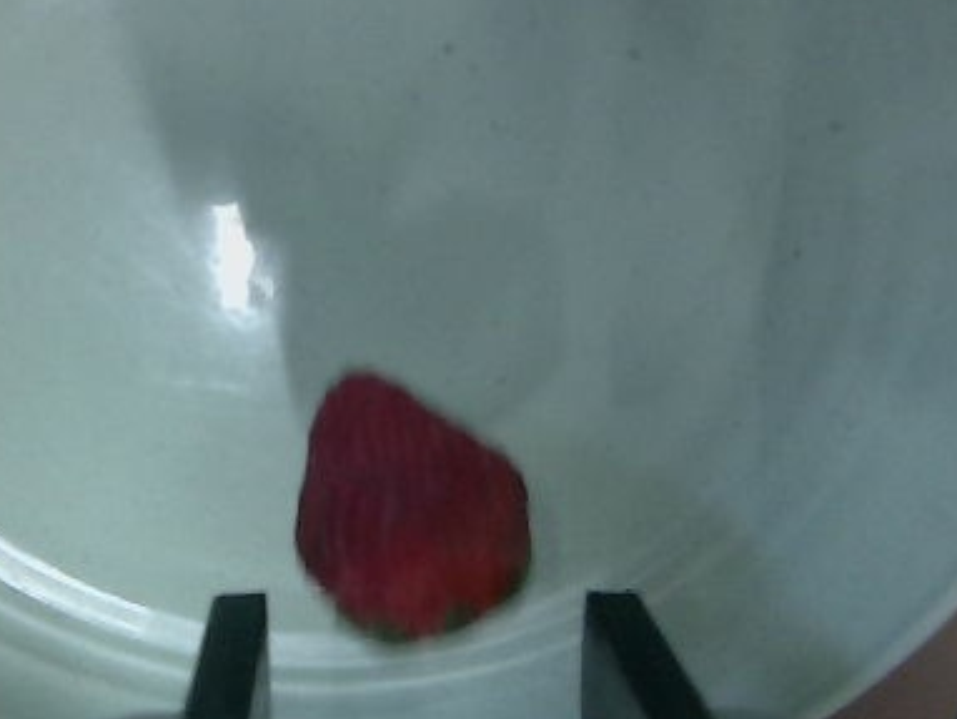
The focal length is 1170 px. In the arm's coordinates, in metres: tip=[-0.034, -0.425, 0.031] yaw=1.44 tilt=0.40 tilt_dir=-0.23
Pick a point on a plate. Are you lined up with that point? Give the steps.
Plate: pixel (1, 136)
Going straight down, the gripper lands at: (430, 650)
Error right in the image ≈ -0.055 m
Error up in the image ≈ 0.064 m
Image right, in the arm's axes = (cos(yaw), sin(yaw)) = (cos(1.44), sin(1.44)) = (0.130, 0.991)
Image up, in the arm's axes = (-sin(yaw), cos(yaw)) = (-0.991, 0.130)
Move = error right · image right + error up · image up = -0.055 · (0.130, 0.991) + 0.064 · (-0.991, 0.130) = (-0.071, -0.046) m
Goal = tip + move = (-0.034, -0.425) + (-0.071, -0.046) = (-0.105, -0.471) m
Length of the move = √((-0.071)² + (-0.046)²) = 0.085 m
Lined up (within 0.02 m)? 0.085 ≥ 0.02, so no
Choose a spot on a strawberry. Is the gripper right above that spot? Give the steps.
Strawberry: pixel (412, 532)
Going straight down, the gripper lands at: (430, 650)
Error right in the image ≈ -0.002 m
Error up in the image ≈ 0.019 m
Image right, in the arm's axes = (cos(yaw), sin(yaw)) = (cos(1.44), sin(1.44)) = (0.130, 0.991)
Image up, in the arm's axes = (-sin(yaw), cos(yaw)) = (-0.991, 0.130)
Move = error right · image right + error up · image up = -0.002 · (0.130, 0.991) + 0.019 · (-0.991, 0.130) = (-0.019, 0.000) m
Goal = tip + move = (-0.034, -0.425) + (-0.019, 0.000) = (-0.053, -0.425) m
Length of the move = √((-0.019)² + 0.000²) = 0.019 m
Lined up (within 0.02 m)? 0.019 < 0.02, so yes
